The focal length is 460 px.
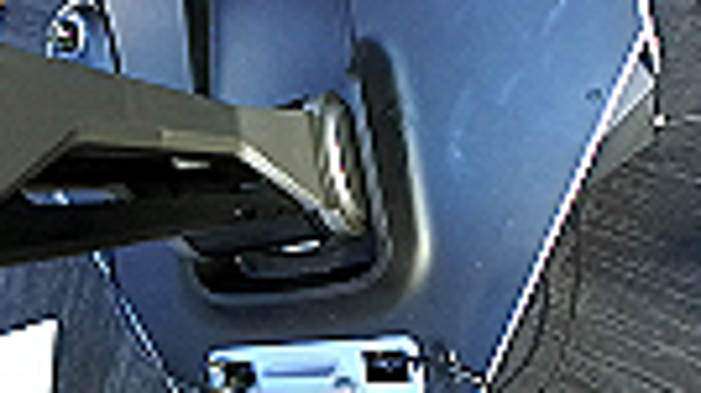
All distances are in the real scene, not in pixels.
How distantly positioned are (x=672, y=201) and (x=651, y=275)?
0.096 metres

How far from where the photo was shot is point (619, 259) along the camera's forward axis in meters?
0.617

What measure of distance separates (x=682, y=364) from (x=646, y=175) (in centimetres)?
23.9

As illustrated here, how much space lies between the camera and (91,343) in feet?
3.161

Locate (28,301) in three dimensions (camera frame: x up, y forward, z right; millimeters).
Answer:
(-246, 1020, -759)

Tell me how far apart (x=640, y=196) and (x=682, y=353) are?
0.659ft

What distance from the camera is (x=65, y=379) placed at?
98.4 cm

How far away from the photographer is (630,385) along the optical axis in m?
0.614

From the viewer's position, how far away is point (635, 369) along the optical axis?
2.000 ft

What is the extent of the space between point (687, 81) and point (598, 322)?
32.4 centimetres

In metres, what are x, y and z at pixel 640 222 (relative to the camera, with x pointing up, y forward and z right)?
(-0.034, 0.608, 0.372)

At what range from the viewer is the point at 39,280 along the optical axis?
1014 mm

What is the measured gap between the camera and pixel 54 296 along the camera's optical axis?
39.21 inches

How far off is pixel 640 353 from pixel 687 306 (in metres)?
0.082

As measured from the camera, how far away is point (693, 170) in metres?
0.589

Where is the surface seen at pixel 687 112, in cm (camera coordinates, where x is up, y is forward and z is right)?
(10.3, 59.4, 41.7)

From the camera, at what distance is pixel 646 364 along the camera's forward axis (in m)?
0.602
